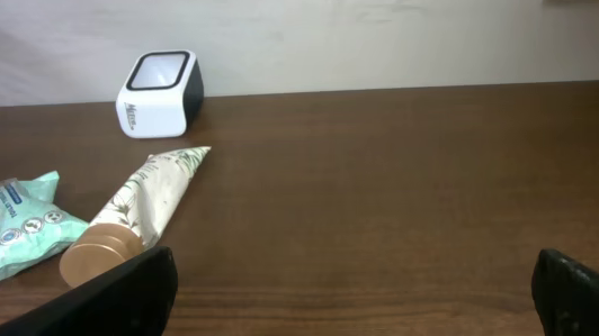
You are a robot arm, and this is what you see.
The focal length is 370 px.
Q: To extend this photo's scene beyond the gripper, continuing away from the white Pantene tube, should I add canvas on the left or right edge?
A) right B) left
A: A
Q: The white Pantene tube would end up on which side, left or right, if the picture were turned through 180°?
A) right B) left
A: A
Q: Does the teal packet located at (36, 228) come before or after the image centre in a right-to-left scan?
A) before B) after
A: B
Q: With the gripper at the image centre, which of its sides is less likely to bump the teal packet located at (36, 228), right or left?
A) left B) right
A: B
